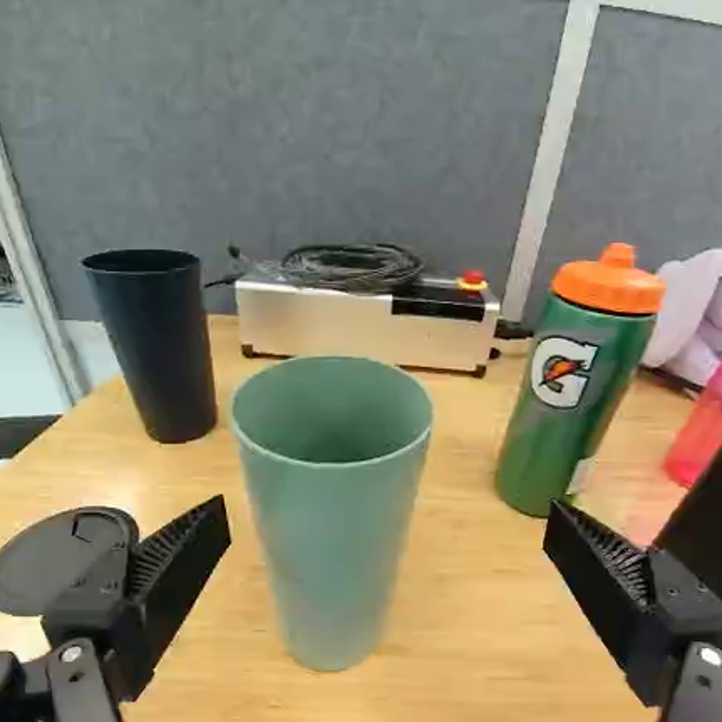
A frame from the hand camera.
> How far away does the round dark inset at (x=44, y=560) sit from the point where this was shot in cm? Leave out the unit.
27.6
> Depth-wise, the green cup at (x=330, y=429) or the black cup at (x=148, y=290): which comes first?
green cup
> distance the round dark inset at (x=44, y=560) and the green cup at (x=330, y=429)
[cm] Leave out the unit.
23.2
